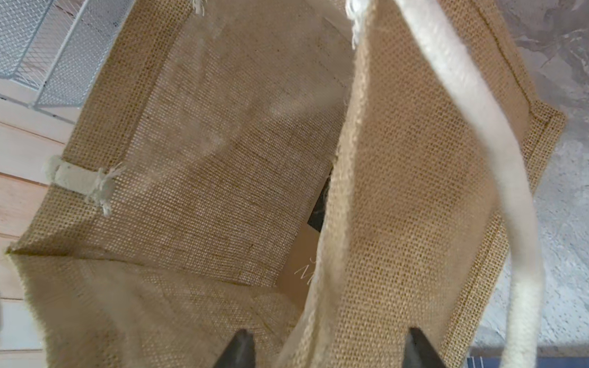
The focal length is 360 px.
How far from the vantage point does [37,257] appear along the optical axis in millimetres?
221

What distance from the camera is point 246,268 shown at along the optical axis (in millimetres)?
300

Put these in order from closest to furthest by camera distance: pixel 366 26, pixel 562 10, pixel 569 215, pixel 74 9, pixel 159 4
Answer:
pixel 366 26 < pixel 159 4 < pixel 569 215 < pixel 562 10 < pixel 74 9

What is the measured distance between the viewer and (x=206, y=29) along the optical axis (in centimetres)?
22.9

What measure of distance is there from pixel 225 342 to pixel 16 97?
36.8 centimetres

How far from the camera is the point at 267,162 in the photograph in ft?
0.935

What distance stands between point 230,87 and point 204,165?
5.4cm

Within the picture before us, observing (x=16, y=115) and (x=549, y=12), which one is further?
(x=16, y=115)

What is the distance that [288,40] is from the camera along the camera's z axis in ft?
0.850

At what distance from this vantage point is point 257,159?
27.9 cm

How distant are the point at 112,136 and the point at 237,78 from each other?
0.085m

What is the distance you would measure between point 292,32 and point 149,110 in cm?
11.1

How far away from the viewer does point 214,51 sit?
0.237 meters

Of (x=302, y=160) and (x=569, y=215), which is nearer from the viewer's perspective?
(x=569, y=215)

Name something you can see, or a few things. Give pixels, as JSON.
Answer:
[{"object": "white rope handle", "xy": [492, 163]}]

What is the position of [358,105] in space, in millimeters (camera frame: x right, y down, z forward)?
(17, -20, 91)

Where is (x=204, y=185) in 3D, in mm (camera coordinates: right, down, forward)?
(-62, 0, 262)

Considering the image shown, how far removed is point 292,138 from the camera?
291 millimetres
